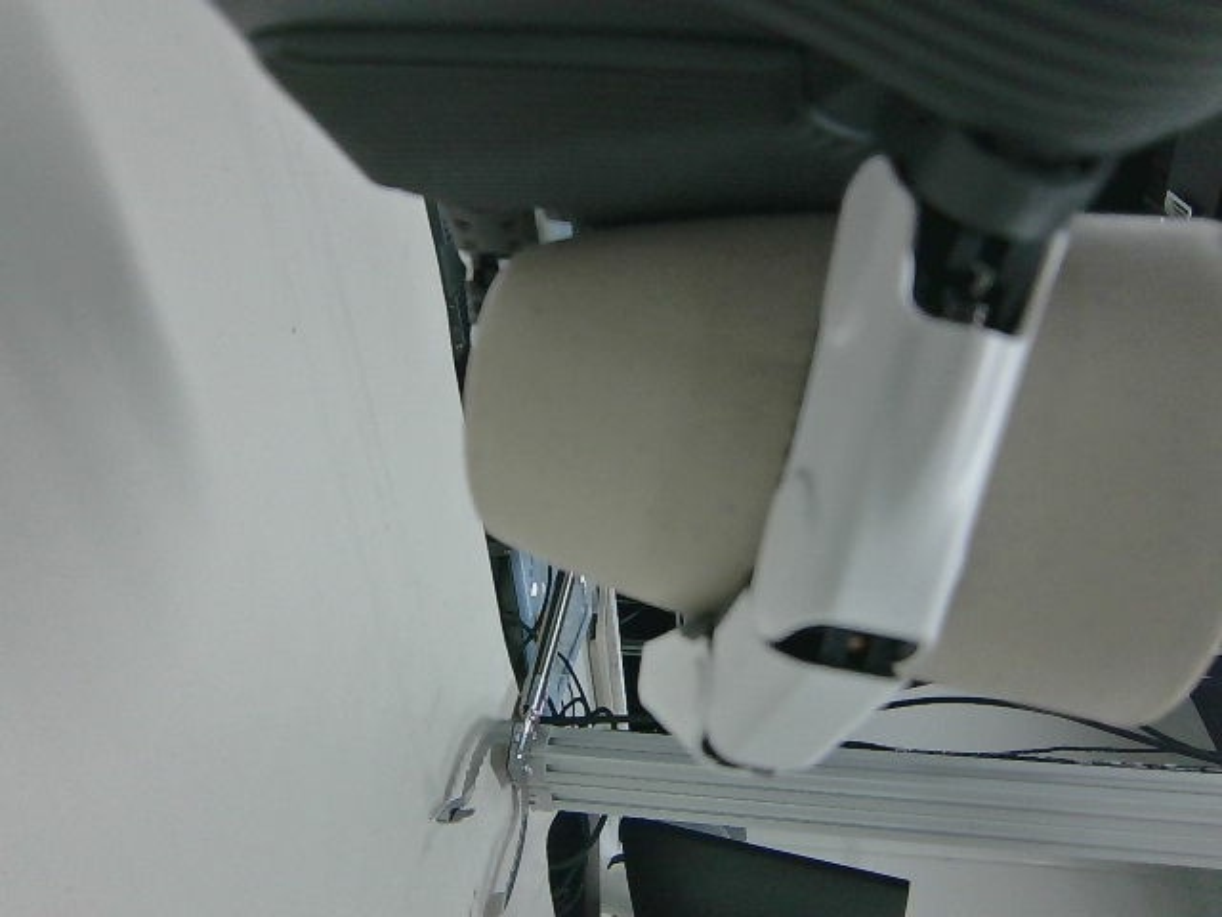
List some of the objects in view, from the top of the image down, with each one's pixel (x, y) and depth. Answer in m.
1. beige cushion: [634, 396], 0.099 m
2. aluminum profile beam: [1026, 810], 0.618 m

